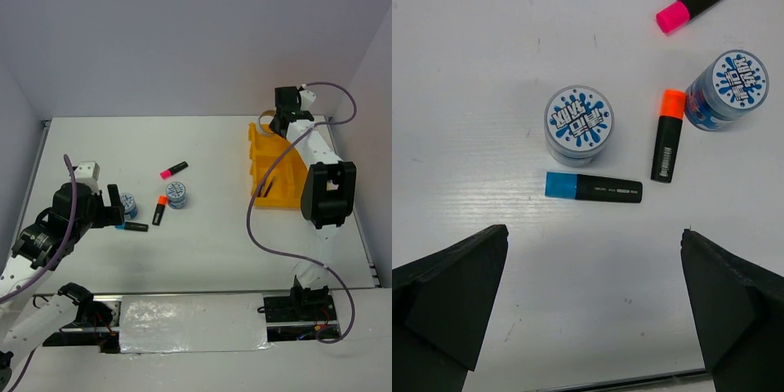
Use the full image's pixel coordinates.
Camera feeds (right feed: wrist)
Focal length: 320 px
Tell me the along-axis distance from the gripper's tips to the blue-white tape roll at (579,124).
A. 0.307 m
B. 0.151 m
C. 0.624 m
B
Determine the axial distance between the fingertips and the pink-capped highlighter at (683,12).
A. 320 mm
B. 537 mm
A
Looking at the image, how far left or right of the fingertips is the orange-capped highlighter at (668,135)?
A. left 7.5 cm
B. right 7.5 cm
B
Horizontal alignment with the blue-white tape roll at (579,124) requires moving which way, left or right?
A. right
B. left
B
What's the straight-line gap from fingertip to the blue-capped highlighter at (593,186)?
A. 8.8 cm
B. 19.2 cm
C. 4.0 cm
B
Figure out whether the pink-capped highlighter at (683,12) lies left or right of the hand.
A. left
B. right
B
